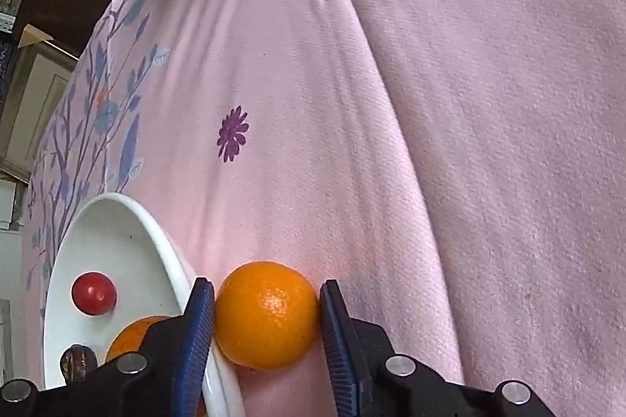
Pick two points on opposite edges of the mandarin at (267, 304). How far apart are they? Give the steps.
Real size: about 3.5 cm
Endpoints: (264, 370), (269, 261)
Apparent size = sqrt((269 - 264)^2 + (370 - 261)^2) = 109 px
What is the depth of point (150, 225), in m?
0.15
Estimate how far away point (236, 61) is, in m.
0.20
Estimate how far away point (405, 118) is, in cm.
11.5
